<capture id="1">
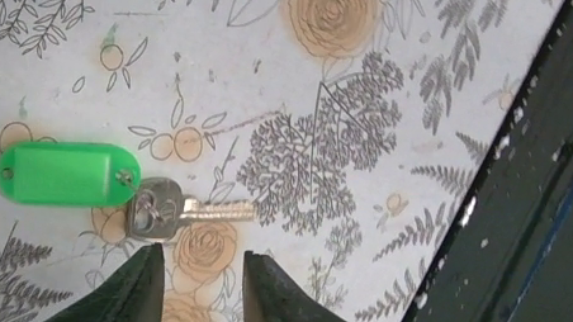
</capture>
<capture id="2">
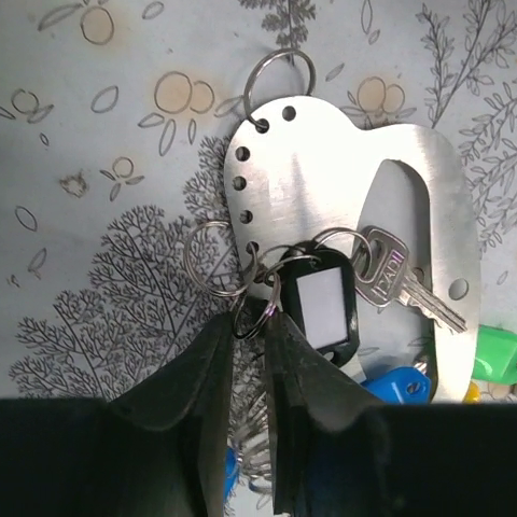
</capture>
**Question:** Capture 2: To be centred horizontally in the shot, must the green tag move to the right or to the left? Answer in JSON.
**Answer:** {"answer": "left"}

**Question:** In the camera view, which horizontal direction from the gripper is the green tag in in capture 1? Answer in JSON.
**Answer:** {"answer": "left"}

